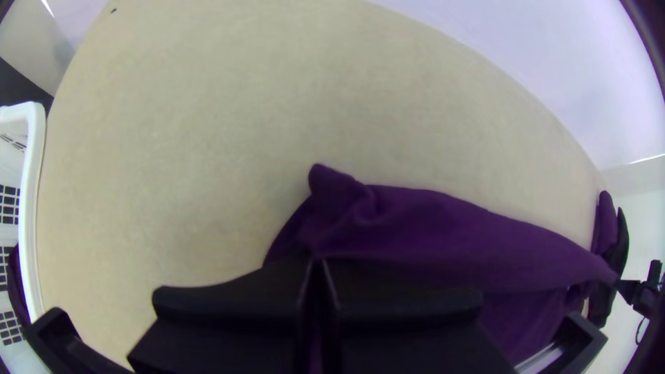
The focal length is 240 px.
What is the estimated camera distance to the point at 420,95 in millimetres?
149

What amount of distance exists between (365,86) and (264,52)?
0.223 feet

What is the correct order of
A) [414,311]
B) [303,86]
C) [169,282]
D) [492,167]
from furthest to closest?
[492,167], [303,86], [169,282], [414,311]

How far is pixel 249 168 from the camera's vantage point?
12.3 centimetres

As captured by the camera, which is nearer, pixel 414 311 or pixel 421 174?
pixel 414 311

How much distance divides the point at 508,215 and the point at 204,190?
0.761 feet

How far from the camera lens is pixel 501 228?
147 millimetres

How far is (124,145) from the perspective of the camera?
10.9 cm

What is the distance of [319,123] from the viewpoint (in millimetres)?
132

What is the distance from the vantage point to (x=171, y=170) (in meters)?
0.115

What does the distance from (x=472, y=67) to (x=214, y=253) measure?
0.255 m

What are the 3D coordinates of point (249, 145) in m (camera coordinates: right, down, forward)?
(-0.035, -0.025, 0.124)

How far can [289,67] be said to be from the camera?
0.132 metres

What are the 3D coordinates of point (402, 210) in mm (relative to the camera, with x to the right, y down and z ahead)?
(48, 11, 124)

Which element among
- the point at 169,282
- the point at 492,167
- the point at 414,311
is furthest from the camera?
the point at 492,167

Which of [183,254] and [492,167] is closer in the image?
[183,254]

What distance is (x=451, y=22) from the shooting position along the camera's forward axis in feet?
0.568

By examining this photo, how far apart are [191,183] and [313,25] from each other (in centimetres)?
13.2

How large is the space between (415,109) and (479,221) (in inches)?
3.61

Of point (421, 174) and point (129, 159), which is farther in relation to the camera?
point (421, 174)

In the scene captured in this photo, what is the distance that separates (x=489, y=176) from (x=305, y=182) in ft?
0.487

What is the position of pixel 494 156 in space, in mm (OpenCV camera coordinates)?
(152, -29, 160)

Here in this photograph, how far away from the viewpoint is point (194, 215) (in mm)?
115
